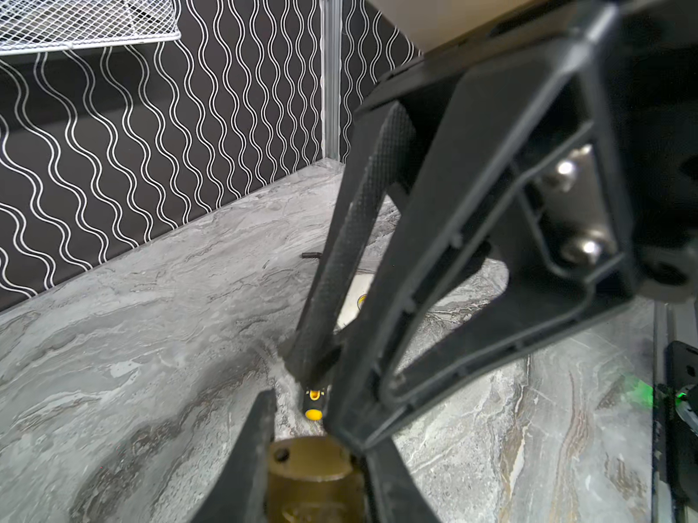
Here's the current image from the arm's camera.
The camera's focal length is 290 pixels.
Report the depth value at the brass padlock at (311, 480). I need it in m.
The camera is 0.07 m from the brass padlock at (311, 480).
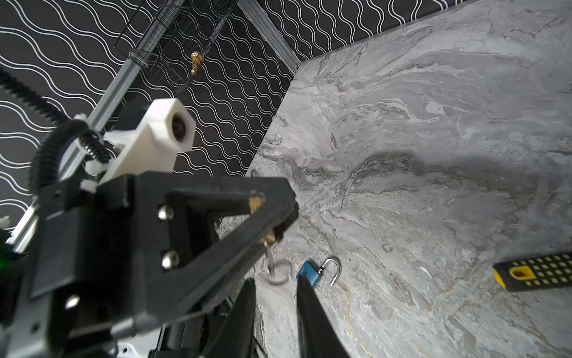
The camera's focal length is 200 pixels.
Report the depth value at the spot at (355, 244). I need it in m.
The camera is 0.33 m from the spot at (355, 244).
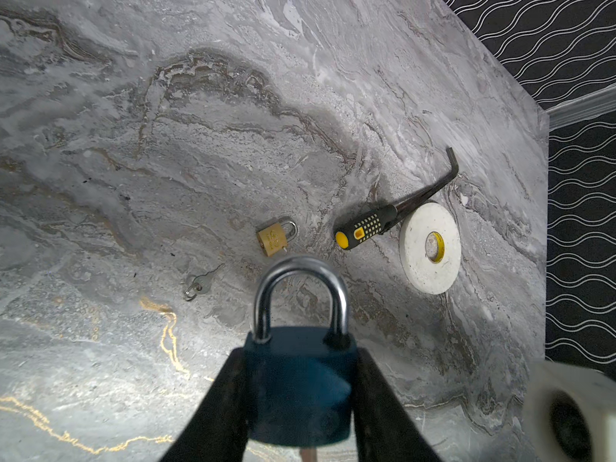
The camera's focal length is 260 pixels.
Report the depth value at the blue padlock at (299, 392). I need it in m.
The camera is 0.08 m from the blue padlock at (299, 392).
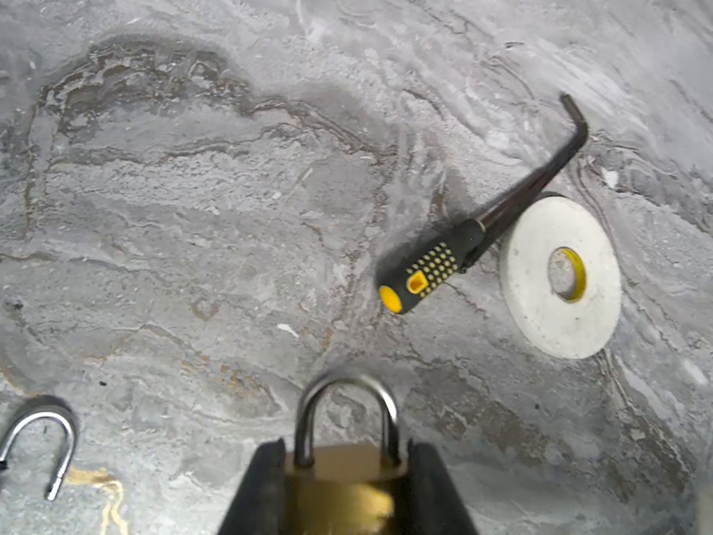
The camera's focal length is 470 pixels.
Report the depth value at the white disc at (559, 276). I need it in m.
The camera is 0.39 m from the white disc at (559, 276).
